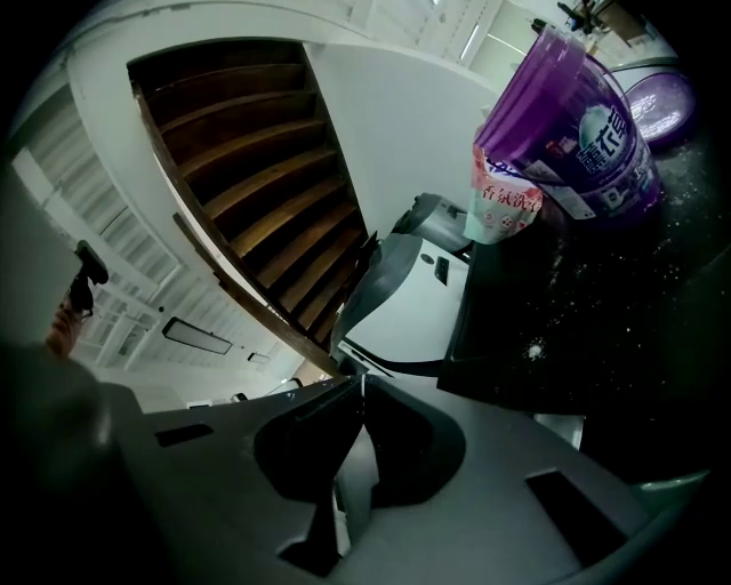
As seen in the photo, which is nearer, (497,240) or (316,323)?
(497,240)

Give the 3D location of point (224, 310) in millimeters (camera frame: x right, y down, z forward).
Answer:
(-1968, 255, 2035)

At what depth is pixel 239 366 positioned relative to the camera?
315.9 centimetres

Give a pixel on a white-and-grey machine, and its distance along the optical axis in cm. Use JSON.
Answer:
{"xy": [410, 315], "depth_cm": 47.1}

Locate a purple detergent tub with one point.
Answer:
[576, 137]

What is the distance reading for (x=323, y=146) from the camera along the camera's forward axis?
1.23 meters

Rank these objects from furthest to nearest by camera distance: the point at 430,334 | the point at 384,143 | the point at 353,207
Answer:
the point at 353,207 > the point at 384,143 > the point at 430,334

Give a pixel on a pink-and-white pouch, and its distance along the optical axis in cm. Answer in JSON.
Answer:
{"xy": [507, 195], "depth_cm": 22.3}

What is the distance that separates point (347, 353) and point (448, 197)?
1.34m

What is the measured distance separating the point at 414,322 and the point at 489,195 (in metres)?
0.36

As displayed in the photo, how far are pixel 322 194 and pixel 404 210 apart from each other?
2.418 ft

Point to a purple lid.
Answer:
(661, 107)

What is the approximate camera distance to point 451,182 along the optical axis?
1084 millimetres

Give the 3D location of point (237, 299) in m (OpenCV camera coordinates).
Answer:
(-1.225, 0.075, 1.443)

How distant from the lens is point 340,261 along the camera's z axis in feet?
5.58

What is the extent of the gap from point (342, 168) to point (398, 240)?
127.4 centimetres

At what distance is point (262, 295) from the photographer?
1.08m

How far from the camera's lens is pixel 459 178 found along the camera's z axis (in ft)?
3.40

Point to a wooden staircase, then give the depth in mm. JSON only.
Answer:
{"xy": [251, 193], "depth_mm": 840}

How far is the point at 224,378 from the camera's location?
2.31 meters

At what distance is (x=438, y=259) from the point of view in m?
0.59

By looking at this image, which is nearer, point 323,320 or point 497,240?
point 497,240
